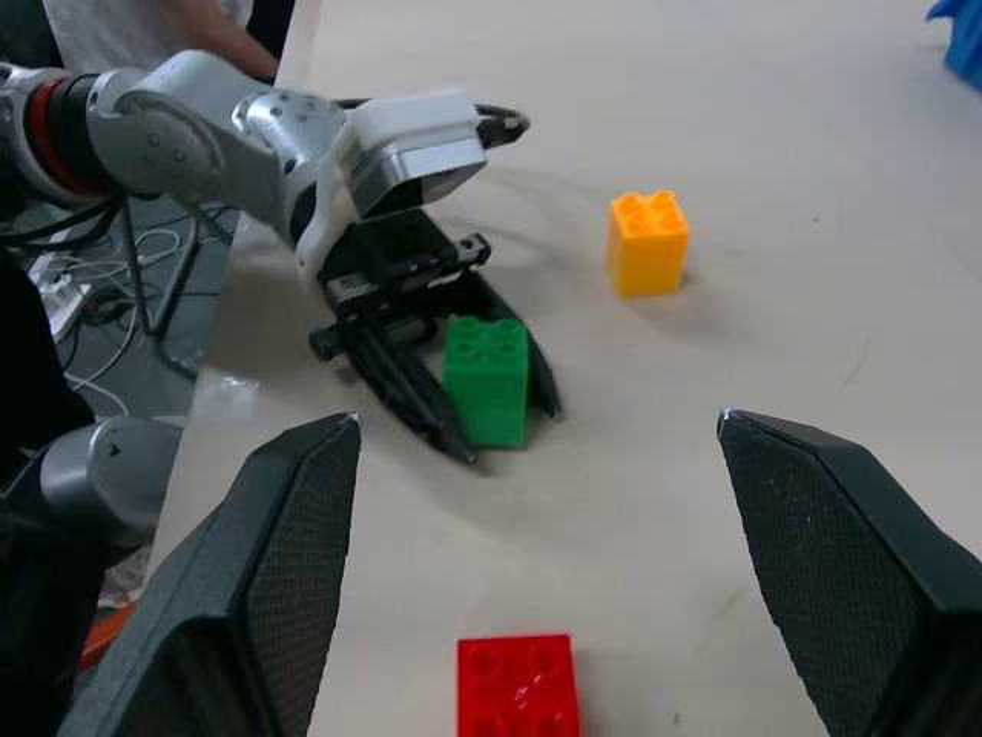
Q1. The gripper is over the green cube @ [485, 356] and must go to the yellow cube @ [649, 229]. Which way across the image should it move, left or right?
A1. right

Q2. If the arm was aimed at the yellow cube @ [649, 229] but stopped at the green cube @ [485, 356], on which side of its target did it miss, right or left?
A2. left

Q3. Someone ordered these by distance from the lens, farthest first: the yellow cube @ [649, 229], then the red studded cube @ [516, 682]. Is that wrong or correct?
A3. correct

Q4. If pixel size alone were used to judge real size, would that method underestimate or overestimate the yellow cube @ [649, 229] relative to the red studded cube @ [516, 682]?
A4. underestimate

